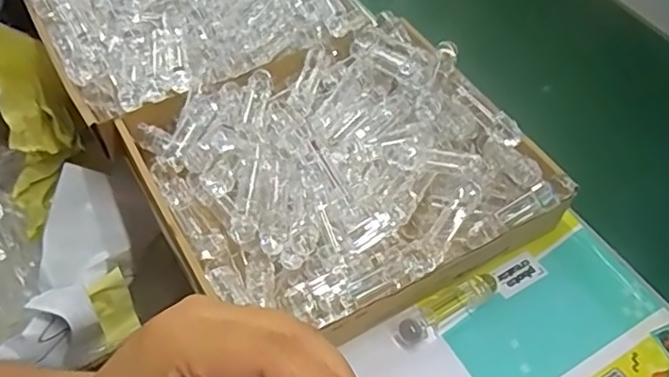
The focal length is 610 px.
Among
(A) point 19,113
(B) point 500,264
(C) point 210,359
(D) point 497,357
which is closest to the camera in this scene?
(C) point 210,359

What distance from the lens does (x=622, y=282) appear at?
1.735ft

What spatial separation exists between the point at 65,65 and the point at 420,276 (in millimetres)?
389

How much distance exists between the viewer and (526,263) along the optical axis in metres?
0.536

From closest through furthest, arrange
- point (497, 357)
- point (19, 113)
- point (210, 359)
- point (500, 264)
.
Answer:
point (210, 359), point (497, 357), point (500, 264), point (19, 113)

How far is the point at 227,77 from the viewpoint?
0.586 metres

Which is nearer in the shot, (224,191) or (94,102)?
(224,191)

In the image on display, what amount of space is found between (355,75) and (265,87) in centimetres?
8.7

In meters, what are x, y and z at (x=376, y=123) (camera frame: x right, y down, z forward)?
(0.039, -0.061, 0.573)

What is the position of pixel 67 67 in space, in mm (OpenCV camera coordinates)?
(-253, -114, 585)

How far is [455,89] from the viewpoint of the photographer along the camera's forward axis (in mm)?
587

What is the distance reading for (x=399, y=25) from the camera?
0.642 metres

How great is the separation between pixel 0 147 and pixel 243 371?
0.724 m

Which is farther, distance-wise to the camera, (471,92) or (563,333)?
(471,92)

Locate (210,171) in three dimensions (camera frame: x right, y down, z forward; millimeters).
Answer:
(-105, -14, 520)

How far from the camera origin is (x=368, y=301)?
44.7cm

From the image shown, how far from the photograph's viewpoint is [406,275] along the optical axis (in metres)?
0.455

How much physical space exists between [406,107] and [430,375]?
0.244m

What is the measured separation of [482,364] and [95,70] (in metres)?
0.443

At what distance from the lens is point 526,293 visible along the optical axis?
1.705 ft

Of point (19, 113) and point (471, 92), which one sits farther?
point (19, 113)

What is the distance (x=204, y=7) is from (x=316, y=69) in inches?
5.52

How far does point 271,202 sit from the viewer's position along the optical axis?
0.501 m
